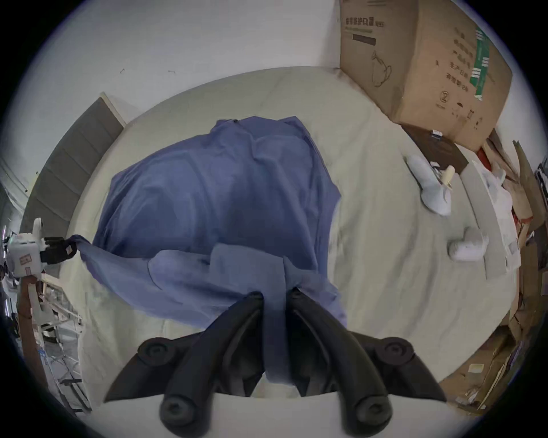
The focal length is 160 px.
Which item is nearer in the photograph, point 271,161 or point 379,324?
point 379,324

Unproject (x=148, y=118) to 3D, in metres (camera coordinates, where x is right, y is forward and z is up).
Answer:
(-0.679, 0.593, 0.548)

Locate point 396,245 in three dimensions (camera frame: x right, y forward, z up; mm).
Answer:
(177, 191, -39)

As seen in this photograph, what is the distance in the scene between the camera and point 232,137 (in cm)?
29.1

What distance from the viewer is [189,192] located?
0.255 metres

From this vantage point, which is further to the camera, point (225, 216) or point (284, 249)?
point (225, 216)

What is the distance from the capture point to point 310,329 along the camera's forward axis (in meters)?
0.062

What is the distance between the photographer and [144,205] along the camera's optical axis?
25.9cm

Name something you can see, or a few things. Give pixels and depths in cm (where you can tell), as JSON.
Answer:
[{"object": "white tray", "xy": [486, 225]}, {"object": "shirt", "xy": [207, 192], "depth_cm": 24.9}]

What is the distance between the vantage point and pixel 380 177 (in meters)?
0.240

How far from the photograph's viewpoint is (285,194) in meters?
0.227

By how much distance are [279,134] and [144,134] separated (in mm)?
621

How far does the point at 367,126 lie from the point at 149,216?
51.1 centimetres

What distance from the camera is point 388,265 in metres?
0.182

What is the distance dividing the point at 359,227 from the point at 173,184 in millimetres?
327

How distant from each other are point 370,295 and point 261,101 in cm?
53.1

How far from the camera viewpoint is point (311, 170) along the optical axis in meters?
0.253

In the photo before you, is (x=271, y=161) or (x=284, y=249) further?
(x=271, y=161)
